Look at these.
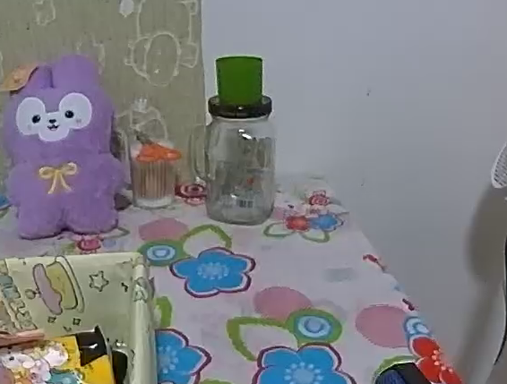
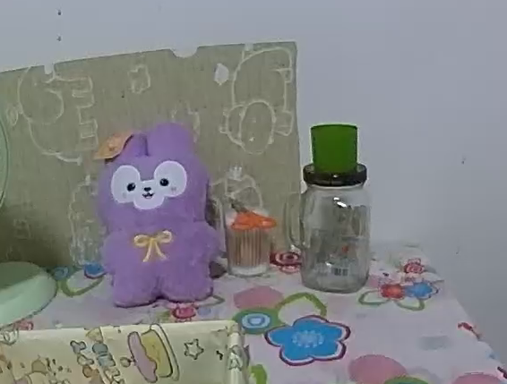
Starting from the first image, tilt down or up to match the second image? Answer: Up.
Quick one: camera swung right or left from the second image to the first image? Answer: Right.
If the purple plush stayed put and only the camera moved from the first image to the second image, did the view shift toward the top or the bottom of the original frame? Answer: The top.
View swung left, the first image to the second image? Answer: Yes.
